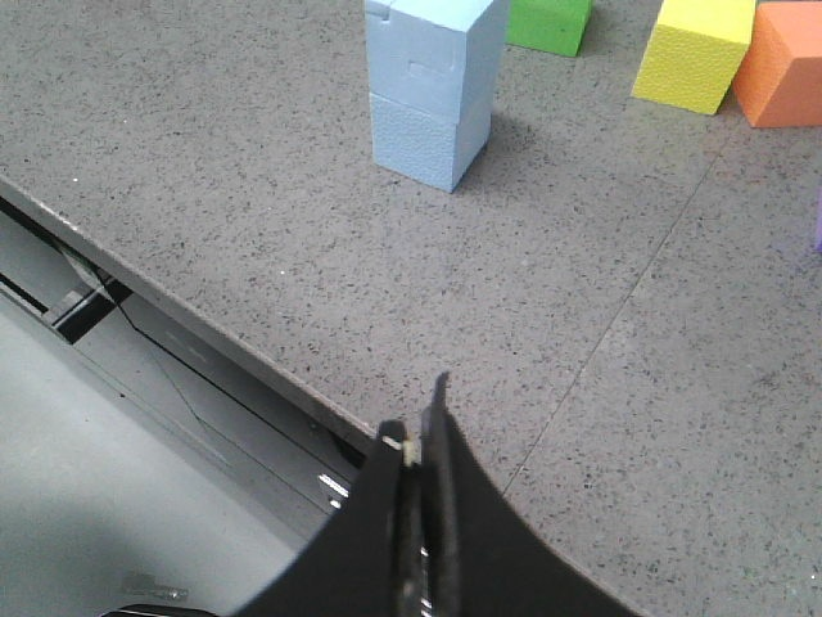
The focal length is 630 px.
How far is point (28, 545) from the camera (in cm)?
108.2
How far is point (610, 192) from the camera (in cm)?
41.9
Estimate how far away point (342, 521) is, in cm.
8.0
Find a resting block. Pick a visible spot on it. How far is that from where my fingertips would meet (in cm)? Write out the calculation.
Where the fingertips would meet: pixel (423, 467), depth ≈ 11.7 cm
Resting block: pixel (700, 37), depth ≈ 42.0 cm
Forward = object depth − fingertip depth = 42.0 − 11.7 = 30.3 cm
Right of the fingertips ≈ 19.0 cm
Down from the fingertips ≈ -20.0 cm
Total distance = √(forward² + right² + down²) = √(30.3² + 19.0² + (-20.0)²) = 41.0 cm
